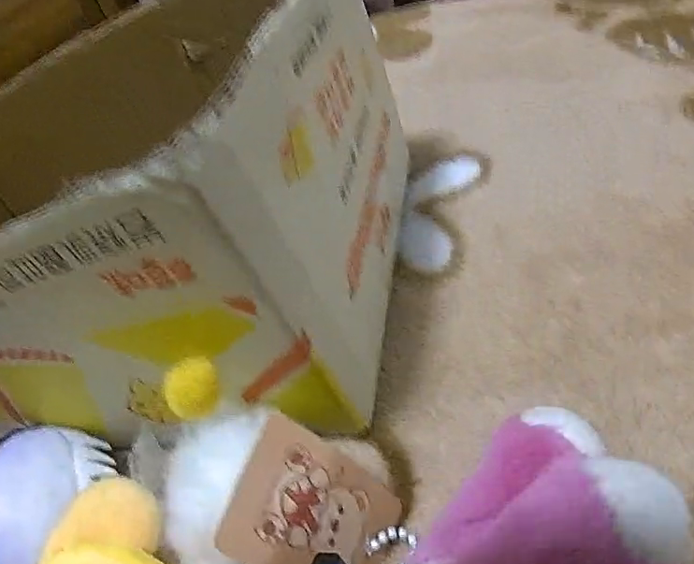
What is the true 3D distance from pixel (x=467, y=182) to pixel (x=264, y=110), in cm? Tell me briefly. The distance is about 12.8 cm.
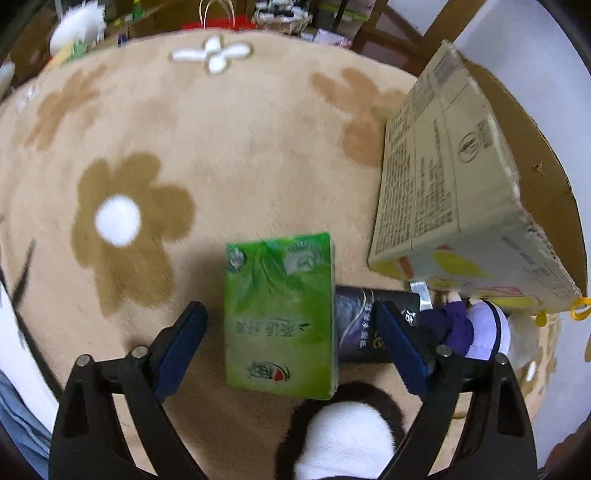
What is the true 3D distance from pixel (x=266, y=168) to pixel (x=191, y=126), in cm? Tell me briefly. The distance is about 7.5 cm.
